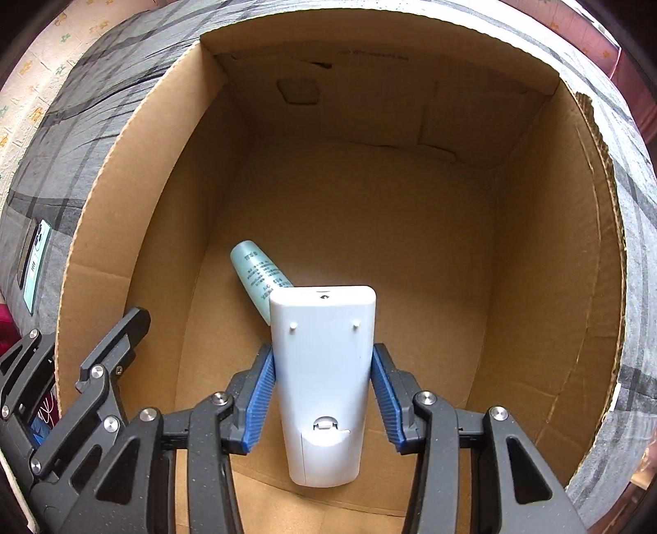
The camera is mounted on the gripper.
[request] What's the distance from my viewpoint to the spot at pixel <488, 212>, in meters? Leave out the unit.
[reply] 0.154
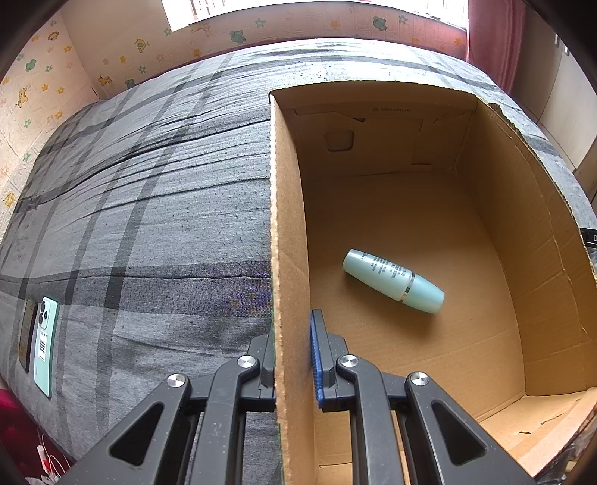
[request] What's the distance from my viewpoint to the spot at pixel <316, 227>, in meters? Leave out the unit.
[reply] 0.219
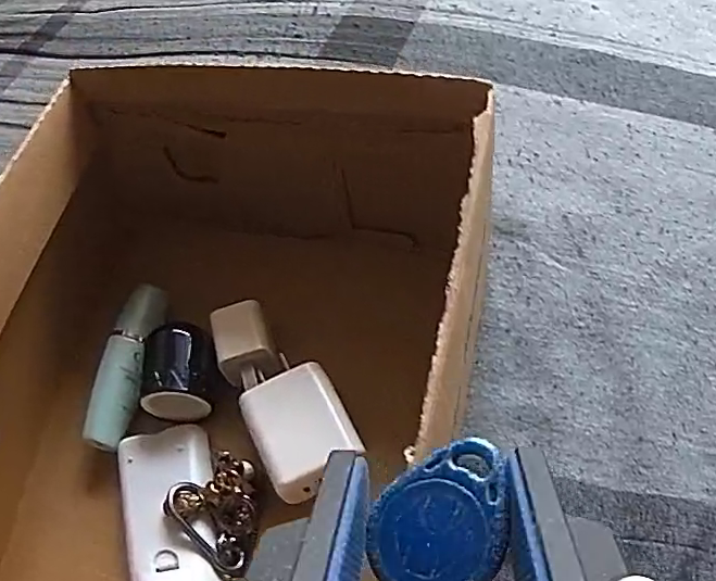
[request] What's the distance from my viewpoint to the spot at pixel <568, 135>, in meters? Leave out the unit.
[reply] 0.392
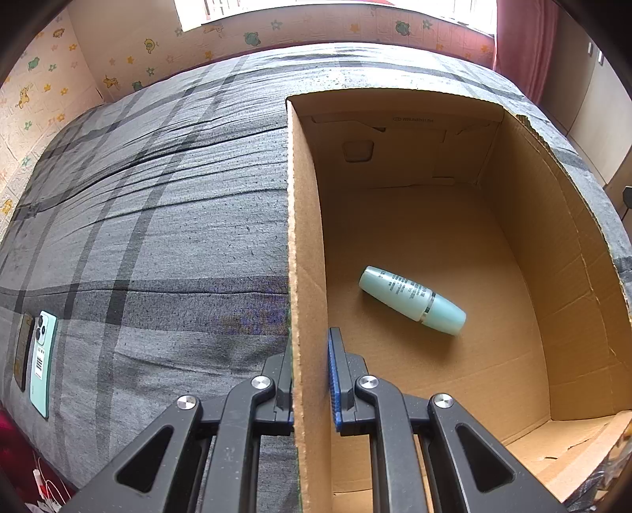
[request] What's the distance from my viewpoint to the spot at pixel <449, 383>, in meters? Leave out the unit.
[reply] 0.154
